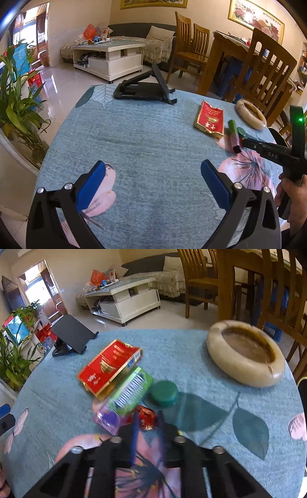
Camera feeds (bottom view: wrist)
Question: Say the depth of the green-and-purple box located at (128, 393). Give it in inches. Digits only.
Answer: 5.6

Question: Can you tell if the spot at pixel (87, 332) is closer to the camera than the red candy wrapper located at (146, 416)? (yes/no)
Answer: No

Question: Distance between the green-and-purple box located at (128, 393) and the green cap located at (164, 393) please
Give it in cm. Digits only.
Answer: 4.0

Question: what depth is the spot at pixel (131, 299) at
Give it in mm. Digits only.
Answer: 1227

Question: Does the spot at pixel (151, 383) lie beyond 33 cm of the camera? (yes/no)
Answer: No

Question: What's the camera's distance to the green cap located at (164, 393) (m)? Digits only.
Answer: 0.141

